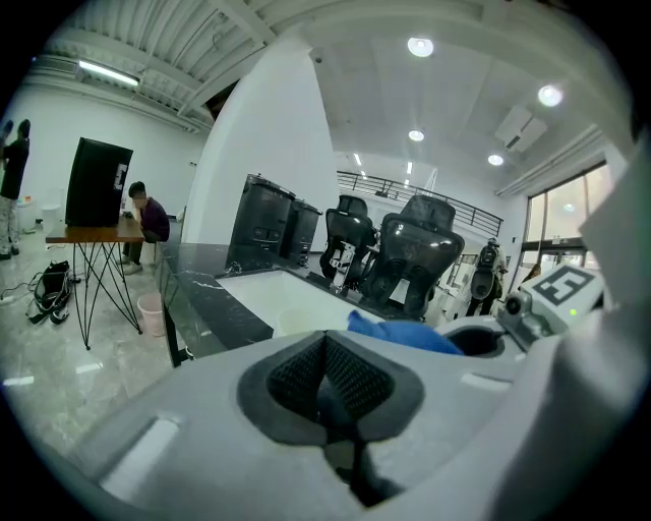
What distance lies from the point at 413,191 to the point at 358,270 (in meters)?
5.775

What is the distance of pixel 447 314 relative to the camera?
8.407 ft

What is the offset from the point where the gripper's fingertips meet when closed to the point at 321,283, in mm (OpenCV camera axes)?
(-21, 47, 487)

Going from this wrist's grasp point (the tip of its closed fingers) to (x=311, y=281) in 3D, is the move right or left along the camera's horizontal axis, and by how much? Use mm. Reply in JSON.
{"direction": "left", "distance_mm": 60}

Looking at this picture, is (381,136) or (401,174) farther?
(401,174)

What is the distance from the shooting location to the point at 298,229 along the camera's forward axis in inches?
81.30

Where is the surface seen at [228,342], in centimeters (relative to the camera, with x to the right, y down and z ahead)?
(-14.1, 12.3, 18.5)

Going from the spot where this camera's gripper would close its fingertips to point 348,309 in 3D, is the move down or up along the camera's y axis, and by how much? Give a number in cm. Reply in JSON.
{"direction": "down", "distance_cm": 11.6}

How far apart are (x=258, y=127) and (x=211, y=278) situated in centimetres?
110.4

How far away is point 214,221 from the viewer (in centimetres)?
82.1

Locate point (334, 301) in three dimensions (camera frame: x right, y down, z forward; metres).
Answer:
(0.030, 0.149, 0.510)

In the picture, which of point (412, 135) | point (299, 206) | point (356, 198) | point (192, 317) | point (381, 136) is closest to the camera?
point (192, 317)

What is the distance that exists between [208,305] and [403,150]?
275.85 inches

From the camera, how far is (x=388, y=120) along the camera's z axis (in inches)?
162.12

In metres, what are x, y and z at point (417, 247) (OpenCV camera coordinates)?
(0.551, -0.060, 0.835)

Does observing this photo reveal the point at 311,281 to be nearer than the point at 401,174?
Yes

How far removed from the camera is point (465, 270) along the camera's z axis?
4.906 metres

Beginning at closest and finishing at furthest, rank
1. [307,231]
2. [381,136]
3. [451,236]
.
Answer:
1. [451,236]
2. [307,231]
3. [381,136]

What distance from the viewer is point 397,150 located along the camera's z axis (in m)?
4.899

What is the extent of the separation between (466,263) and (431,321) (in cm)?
501.6

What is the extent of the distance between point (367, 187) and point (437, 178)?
2.967 meters

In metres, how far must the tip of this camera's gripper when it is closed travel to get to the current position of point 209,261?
0.476

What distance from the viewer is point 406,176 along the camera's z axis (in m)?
5.554

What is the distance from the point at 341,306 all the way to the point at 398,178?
7.021 meters

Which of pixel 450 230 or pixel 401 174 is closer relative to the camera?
pixel 450 230

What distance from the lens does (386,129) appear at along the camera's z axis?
4447 millimetres

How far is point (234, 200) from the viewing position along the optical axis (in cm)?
90.2
